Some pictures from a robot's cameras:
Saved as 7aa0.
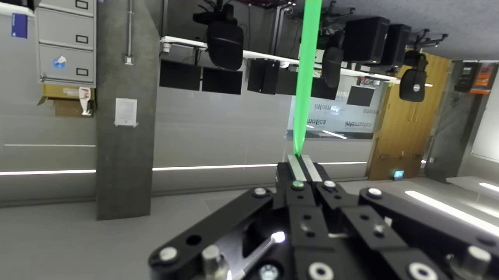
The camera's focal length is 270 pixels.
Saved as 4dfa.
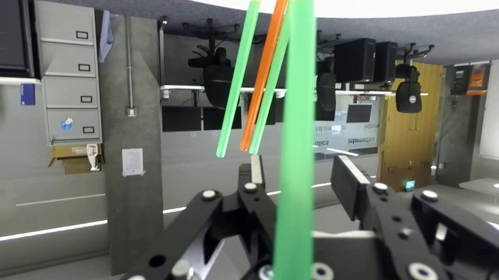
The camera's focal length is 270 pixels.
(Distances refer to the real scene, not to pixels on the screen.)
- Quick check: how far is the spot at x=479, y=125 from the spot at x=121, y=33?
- Approx. 6.28 m
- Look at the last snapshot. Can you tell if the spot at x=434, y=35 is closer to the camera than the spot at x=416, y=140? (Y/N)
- Y
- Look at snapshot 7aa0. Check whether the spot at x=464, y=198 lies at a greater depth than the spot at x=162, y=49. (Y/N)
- Y
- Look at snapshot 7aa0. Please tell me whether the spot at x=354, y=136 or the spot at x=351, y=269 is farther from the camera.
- The spot at x=354, y=136
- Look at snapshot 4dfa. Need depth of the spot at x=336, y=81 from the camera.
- Approx. 3.78 m
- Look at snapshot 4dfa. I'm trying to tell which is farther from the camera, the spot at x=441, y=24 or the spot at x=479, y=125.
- The spot at x=479, y=125
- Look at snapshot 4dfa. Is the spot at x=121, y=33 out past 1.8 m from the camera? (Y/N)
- Y
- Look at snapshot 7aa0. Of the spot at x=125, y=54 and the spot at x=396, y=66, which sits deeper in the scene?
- The spot at x=396, y=66
